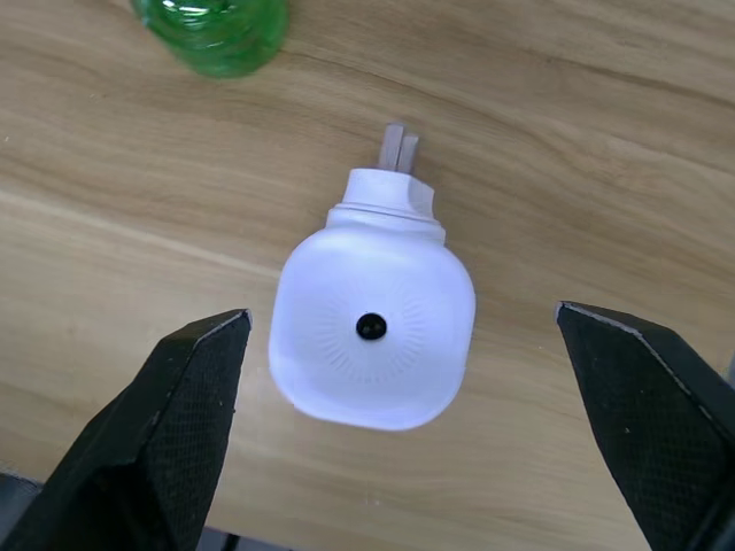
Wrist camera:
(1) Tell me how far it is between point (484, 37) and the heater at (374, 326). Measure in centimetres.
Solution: Around 12.1 centimetres.
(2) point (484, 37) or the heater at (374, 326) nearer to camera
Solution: The heater at (374, 326).
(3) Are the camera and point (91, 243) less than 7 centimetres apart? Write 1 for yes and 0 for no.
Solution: 0
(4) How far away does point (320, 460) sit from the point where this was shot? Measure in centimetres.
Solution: Around 18.5 centimetres.
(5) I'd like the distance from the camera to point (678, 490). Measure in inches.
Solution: Around 2.5 inches.
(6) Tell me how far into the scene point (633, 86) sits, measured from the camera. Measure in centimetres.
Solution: Around 16.8 centimetres.
